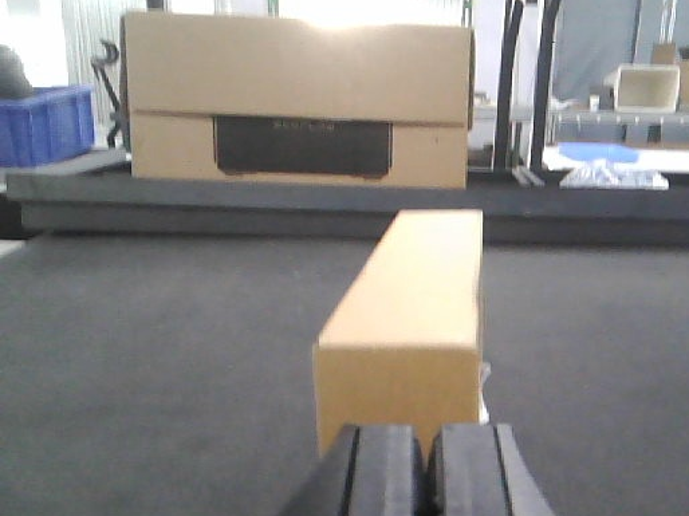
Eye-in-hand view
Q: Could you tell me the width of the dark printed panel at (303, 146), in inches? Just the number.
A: 2.9
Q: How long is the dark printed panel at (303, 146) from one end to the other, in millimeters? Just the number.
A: 245
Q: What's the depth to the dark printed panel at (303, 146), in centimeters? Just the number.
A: 92.9
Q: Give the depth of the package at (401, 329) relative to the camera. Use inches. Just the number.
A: 9.0
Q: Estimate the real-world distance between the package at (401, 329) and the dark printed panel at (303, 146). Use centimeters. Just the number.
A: 74.9
